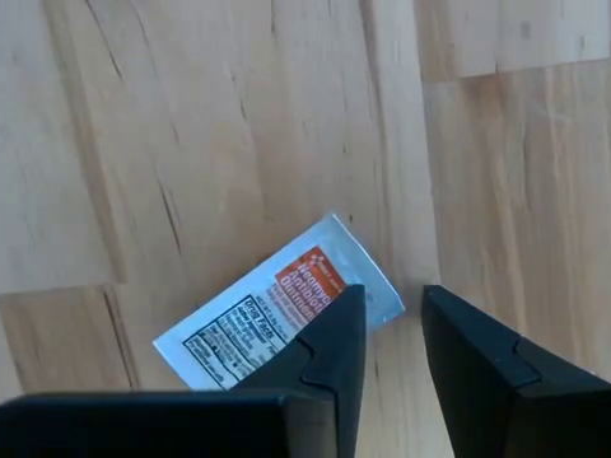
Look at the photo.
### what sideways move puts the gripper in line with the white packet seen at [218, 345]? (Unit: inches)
For the white packet seen at [218, 345]: 1.8 inches left.

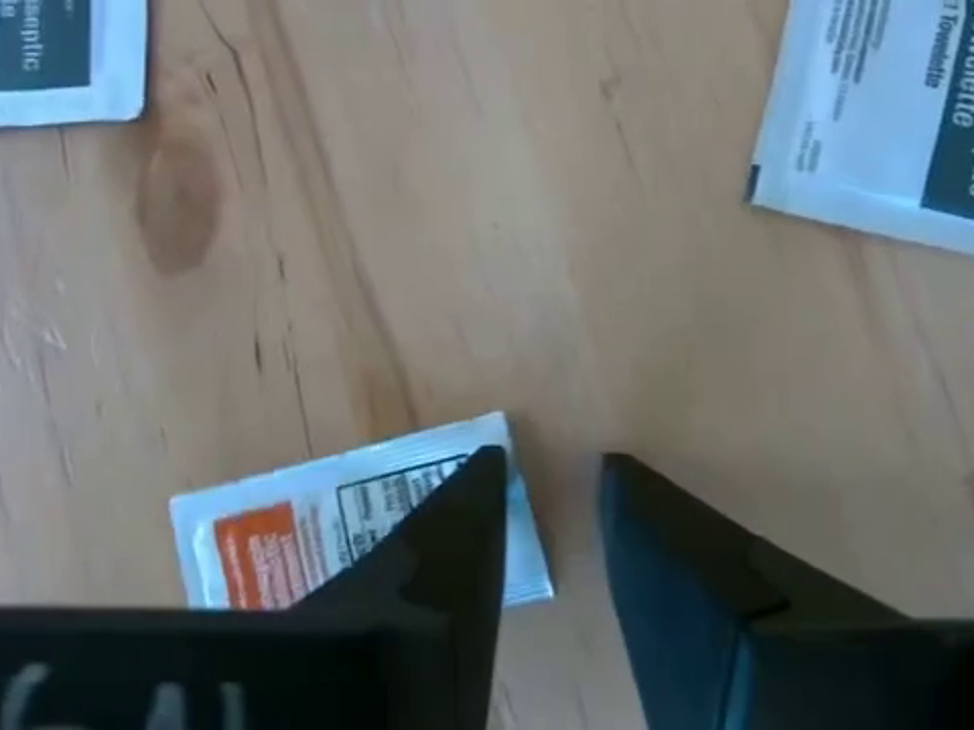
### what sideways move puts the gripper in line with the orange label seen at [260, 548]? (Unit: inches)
For the orange label seen at [260, 548]: 2.1 inches left.

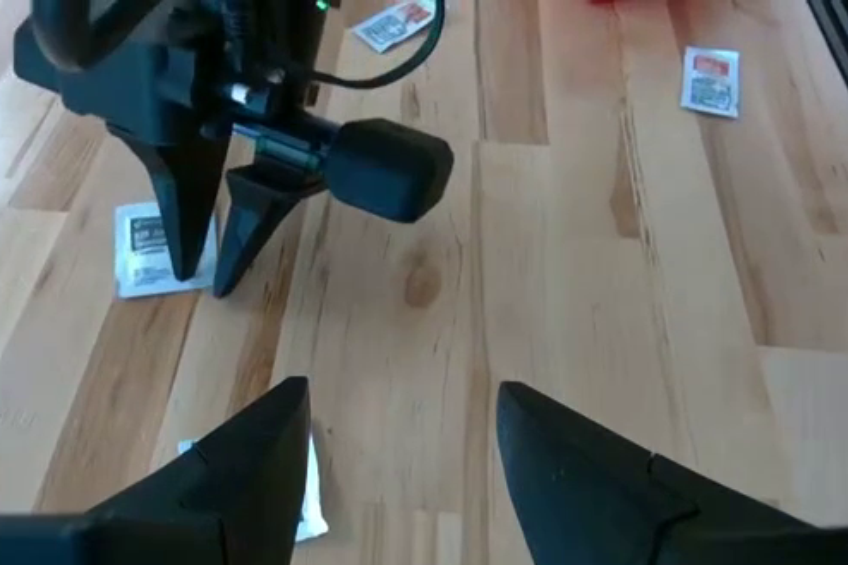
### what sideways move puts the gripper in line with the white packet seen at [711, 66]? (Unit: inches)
For the white packet seen at [711, 66]: 8.4 inches right.

